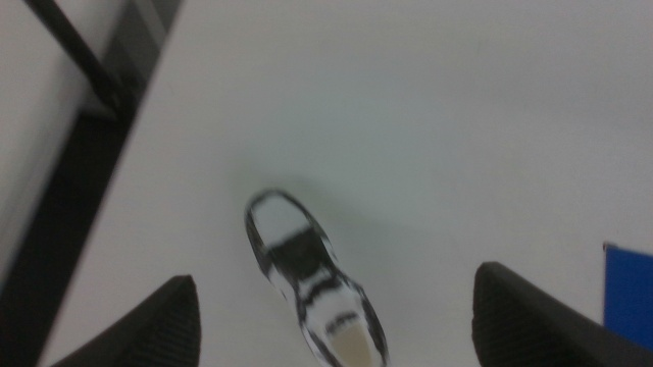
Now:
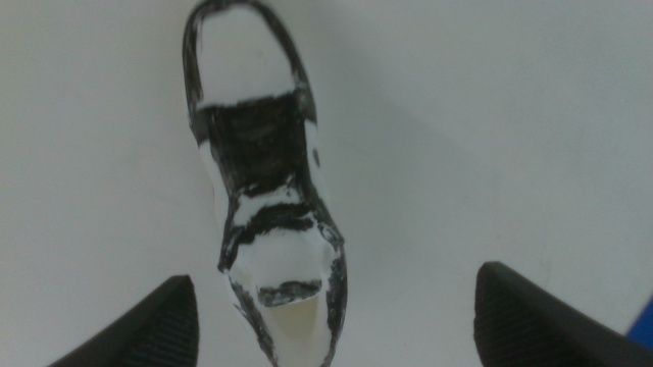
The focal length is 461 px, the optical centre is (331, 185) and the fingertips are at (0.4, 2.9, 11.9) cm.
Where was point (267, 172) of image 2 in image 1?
[309, 267]
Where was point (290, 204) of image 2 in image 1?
[326, 275]
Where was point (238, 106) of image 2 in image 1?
[285, 244]
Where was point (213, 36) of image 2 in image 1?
[262, 214]
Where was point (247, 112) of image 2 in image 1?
[289, 242]
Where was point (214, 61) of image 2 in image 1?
[266, 226]
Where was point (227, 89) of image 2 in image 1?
[276, 235]
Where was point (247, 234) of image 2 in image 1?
[308, 300]
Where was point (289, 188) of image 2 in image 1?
[322, 268]
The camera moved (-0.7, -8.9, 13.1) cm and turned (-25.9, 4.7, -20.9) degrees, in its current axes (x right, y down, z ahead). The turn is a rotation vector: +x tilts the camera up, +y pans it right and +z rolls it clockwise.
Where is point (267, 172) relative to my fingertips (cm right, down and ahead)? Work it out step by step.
Match in image 1: (309, 267)
Lens distortion: small
Corrected for the turn = (309, 267) rotated by (25.9, -4.7, 20.9) degrees = (280, 38)
Shift in y = 38 - 172 = -134 px
Pixels from centre = 38 - 185 = -147 px
Depth = (focal length × move down - pixels from centre × move ahead) / shift = (461 × (-8.9) - (-147) × 13.1) / (-134) = (-4102.9 - (-1925.7)) / (-134) = -2177.2 / (-134) = 16.2 cm
Right of the camera = (x - centre x) × depth / focal length = (267 - 331) × 16.2 / 461 = -2.2 cm
Down from the camera = (y - centre y) × depth / focal length = (172 - 185) × 16.2 / 461 = -0.5 cm
From the fingertips = (right, down, depth) - fingertips = (-2.2, -0.5, 16.2) - (0.4, 2.9, 11.9) = (-2.6, -3.4, 4.3) cm
Between the fingers? no
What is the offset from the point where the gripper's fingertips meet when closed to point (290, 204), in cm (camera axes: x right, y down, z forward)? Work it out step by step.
Match in image 1: (326, 275)
Lens distortion: small
Corrected for the turn = (326, 275) rotated by (25.9, -4.7, 20.9) degrees = (294, 52)
Shift in y = 52 - 204 = -152 px
Pixels from centre = 52 - 185 = -133 px
Depth = (focal length × move down - pixels from centre × move ahead) / shift = (461 × (-8.9) - (-133) × 13.1) / (-152) = (-4102.9 - (-1742.3)) / (-152) = -2360.6 / (-152) = 15.5 cm
Right of the camera = (x - centre x) × depth / focal length = (290 - 331) × 15.5 / 461 = -1.4 cm
Down from the camera = (y - centre y) × depth / focal length = (204 - 185) × 15.5 / 461 = 0.6 cm
From the fingertips = (right, down, depth) - fingertips = (-1.4, 0.6, 15.5) - (0.4, 2.9, 11.9) = (-1.8, -2.3, 3.6) cm
Between the fingers? no
